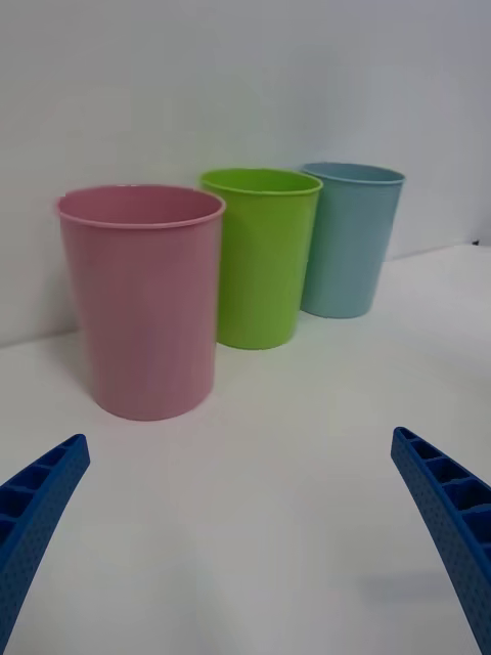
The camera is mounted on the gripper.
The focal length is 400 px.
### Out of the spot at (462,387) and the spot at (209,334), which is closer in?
the spot at (209,334)

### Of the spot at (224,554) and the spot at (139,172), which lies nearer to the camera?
the spot at (224,554)

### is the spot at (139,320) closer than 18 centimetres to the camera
no

